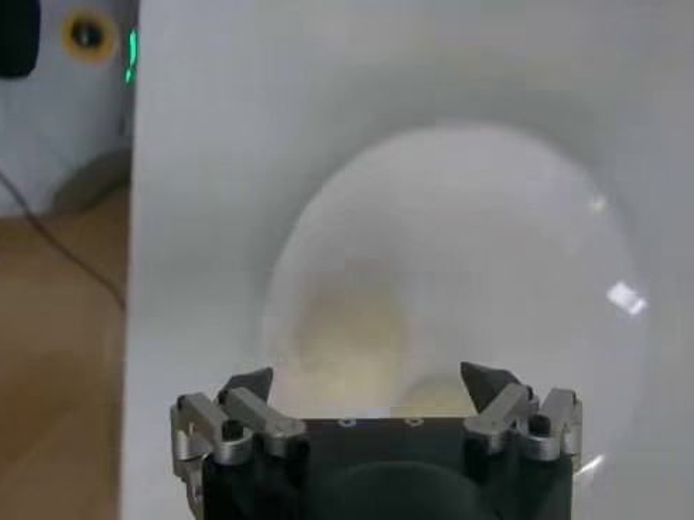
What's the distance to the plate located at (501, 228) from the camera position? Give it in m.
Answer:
Around 0.367 metres
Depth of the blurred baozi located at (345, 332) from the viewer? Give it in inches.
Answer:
Around 13.5 inches
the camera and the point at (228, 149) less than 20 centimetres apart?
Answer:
No
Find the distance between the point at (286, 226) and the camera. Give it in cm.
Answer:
Around 33.9 centimetres
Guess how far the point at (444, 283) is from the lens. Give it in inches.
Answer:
Around 14.2 inches
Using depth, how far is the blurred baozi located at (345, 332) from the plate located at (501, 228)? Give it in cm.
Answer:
Around 14.8 centimetres
